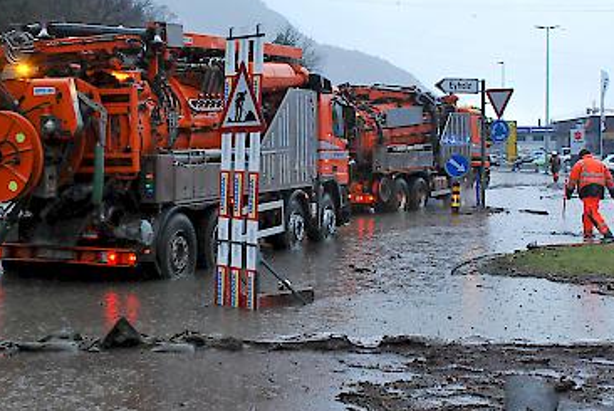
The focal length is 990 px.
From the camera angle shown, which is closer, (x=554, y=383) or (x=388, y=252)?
(x=554, y=383)

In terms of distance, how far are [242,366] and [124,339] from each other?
1118mm

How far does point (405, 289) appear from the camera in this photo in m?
11.9

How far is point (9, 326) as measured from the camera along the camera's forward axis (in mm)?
9366

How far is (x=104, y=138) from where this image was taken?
11.8m

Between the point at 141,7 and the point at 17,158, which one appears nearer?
the point at 17,158

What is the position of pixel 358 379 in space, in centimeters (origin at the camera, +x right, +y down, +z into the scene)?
(36, 125, 723)

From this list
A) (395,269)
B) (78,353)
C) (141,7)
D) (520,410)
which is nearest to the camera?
(520,410)

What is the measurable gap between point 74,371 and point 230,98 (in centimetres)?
368

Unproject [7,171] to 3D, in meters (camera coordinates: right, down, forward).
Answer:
(-3.43, -0.38, 11.23)

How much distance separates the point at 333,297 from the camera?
36.9ft

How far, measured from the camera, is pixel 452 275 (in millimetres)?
13095

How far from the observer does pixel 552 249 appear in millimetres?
15290

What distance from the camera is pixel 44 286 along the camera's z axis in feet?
39.5

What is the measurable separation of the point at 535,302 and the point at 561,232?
9.41 m

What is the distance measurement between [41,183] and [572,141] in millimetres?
60784

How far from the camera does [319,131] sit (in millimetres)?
17337

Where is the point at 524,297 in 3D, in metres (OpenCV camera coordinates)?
(2.39, 1.01, 11.13)

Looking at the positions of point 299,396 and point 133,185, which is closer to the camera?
point 299,396

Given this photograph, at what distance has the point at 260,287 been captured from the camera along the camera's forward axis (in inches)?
475

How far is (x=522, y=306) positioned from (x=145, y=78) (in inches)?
213

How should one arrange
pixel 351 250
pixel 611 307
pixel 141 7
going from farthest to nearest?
pixel 141 7
pixel 351 250
pixel 611 307

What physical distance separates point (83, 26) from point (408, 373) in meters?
7.40
